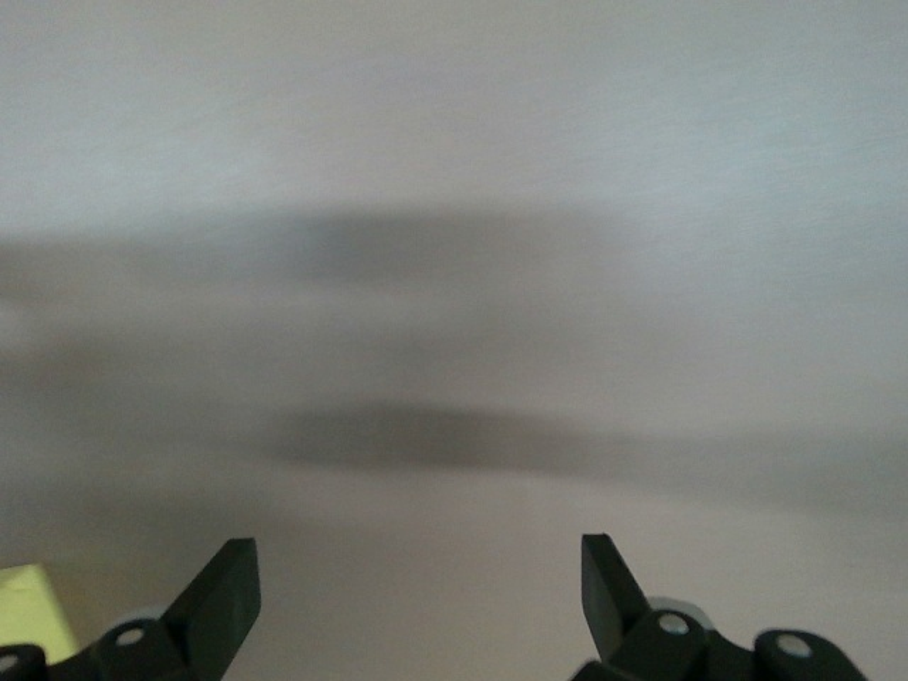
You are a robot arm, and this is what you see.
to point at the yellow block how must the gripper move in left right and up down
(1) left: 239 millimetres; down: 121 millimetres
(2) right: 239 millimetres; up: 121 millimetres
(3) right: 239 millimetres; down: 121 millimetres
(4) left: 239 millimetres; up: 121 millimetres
(1) left: 239 millimetres; down: 121 millimetres
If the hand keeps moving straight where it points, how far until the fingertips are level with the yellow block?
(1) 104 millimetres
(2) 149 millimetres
(2) 149 millimetres
